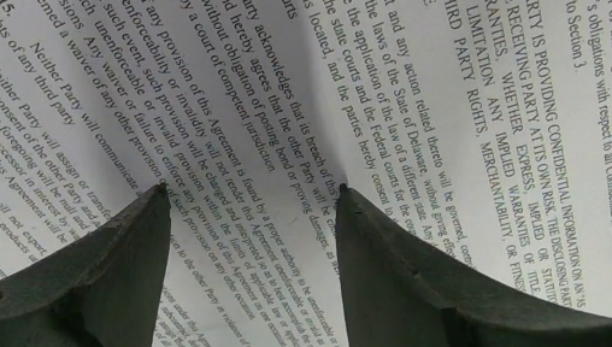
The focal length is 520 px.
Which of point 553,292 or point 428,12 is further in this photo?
point 553,292

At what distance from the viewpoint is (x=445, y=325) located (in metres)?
0.069

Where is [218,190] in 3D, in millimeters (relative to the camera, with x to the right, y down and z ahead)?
(-25, 5, 144)

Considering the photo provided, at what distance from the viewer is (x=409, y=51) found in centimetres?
12.8

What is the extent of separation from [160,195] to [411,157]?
0.069 meters

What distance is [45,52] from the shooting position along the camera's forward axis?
11.3 centimetres

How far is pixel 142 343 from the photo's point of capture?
110mm

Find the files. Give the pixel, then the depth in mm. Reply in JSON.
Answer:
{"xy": [99, 24], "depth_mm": 111}

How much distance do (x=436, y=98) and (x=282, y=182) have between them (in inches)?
1.84

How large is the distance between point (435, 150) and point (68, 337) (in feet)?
0.355

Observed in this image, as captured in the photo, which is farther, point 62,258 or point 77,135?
point 77,135

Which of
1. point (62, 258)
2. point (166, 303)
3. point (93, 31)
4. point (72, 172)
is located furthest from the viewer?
point (166, 303)

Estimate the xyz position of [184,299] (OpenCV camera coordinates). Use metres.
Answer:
(-0.039, 0.040, 0.167)

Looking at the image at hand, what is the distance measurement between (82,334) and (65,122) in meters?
0.071

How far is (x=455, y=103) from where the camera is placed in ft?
0.455

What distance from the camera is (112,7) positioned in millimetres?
109

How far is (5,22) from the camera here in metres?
0.108

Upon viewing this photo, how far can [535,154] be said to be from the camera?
152 millimetres
